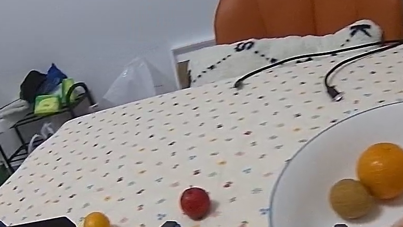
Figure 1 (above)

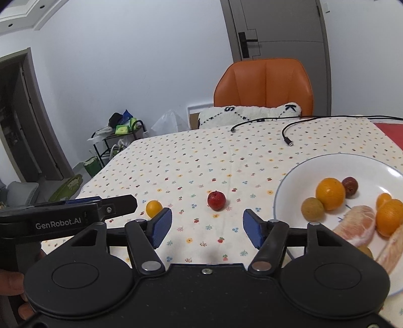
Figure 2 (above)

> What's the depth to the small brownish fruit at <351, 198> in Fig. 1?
24.0 cm
